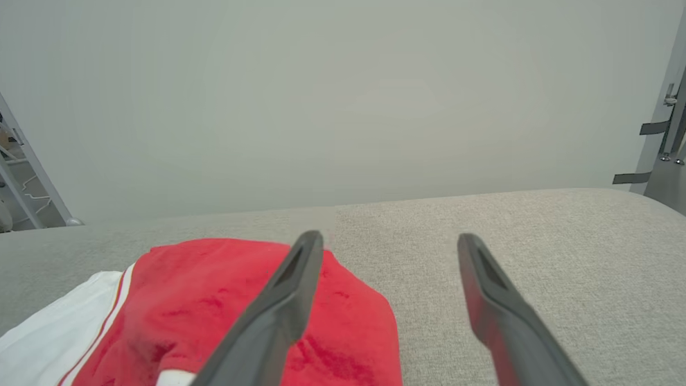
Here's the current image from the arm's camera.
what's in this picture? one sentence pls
A gripper's two grey fingers reach over a grey speckled surface with a crumpled red and white piece of fabric on the left and a plain pale wall or panel behind.
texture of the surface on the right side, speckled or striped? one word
Speckled
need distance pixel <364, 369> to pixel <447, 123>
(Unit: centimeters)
44.2
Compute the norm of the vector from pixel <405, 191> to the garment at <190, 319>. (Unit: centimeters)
46.7
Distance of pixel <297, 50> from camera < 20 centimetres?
no
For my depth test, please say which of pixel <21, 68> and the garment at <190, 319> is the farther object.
pixel <21, 68>
